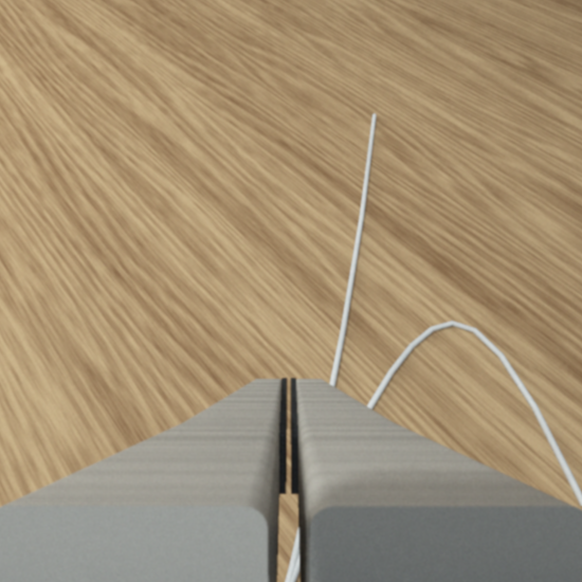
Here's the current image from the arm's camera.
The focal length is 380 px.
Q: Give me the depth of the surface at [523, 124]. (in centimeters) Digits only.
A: 30.5
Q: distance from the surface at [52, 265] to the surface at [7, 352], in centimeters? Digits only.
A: 5.5
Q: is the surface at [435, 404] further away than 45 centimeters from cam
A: no
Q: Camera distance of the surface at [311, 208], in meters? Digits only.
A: 0.252
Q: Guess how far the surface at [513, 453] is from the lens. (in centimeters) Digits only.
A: 17.9
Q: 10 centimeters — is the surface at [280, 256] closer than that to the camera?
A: no
